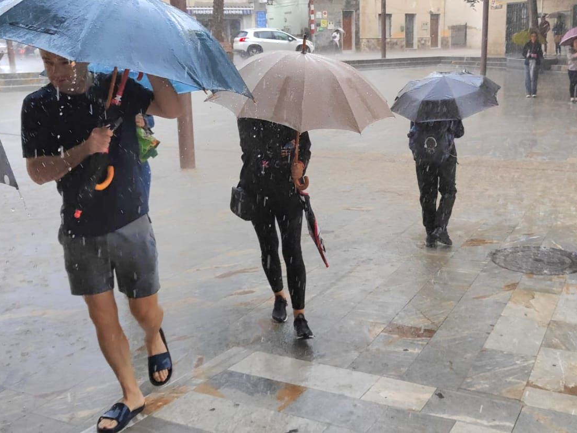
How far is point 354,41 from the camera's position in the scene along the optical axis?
5017cm

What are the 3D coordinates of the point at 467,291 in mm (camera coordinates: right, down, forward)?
(1304, 544, 5261)

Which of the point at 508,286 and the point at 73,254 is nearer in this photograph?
the point at 73,254

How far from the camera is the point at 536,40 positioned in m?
17.9

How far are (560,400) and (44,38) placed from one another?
9.63 ft

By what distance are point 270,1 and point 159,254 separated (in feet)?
141

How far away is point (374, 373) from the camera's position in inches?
157

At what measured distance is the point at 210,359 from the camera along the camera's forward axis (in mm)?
4225

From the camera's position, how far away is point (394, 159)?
34.7ft

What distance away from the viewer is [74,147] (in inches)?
121

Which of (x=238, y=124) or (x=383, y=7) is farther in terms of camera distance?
(x=383, y=7)

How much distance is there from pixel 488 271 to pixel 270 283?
6.53ft

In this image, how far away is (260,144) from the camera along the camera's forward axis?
4227 mm

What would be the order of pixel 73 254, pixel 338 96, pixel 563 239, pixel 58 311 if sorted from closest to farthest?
pixel 73 254 < pixel 338 96 < pixel 58 311 < pixel 563 239

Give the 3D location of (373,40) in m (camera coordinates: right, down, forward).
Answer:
(5.88, -12.17, 49.62)

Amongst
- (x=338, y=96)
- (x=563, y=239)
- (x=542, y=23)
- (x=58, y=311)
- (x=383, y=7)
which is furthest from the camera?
(x=383, y=7)

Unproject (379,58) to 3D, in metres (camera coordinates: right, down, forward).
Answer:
(5.04, -8.75, 39.67)

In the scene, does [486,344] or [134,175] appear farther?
[486,344]

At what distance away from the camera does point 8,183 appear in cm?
263

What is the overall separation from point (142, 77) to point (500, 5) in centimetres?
3378

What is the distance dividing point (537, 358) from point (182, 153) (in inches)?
269

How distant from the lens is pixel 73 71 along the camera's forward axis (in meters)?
3.06

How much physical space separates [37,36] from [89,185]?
711 mm
